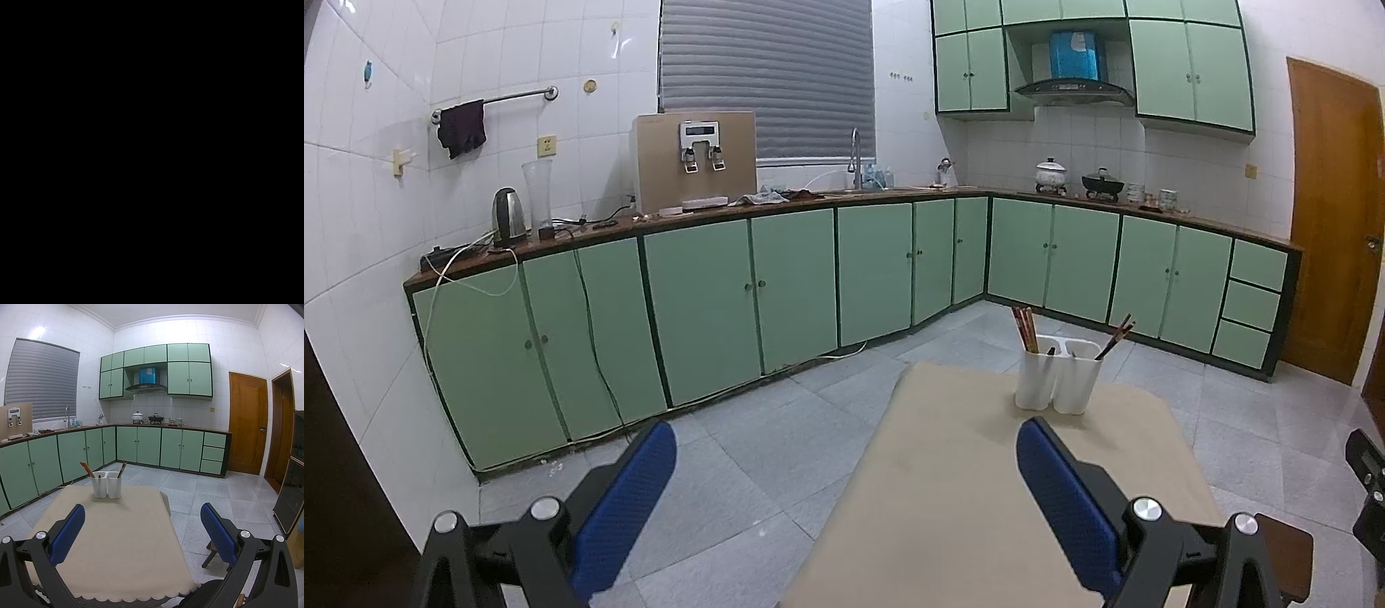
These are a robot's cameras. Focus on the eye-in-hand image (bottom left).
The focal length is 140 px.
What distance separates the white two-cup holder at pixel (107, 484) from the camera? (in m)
roughly 0.7 m
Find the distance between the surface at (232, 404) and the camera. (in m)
roughly 2.4 m
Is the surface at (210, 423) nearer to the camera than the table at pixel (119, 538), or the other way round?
the table at pixel (119, 538)
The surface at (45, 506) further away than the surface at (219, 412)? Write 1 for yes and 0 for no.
0
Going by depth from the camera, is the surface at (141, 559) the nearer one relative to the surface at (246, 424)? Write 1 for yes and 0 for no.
1
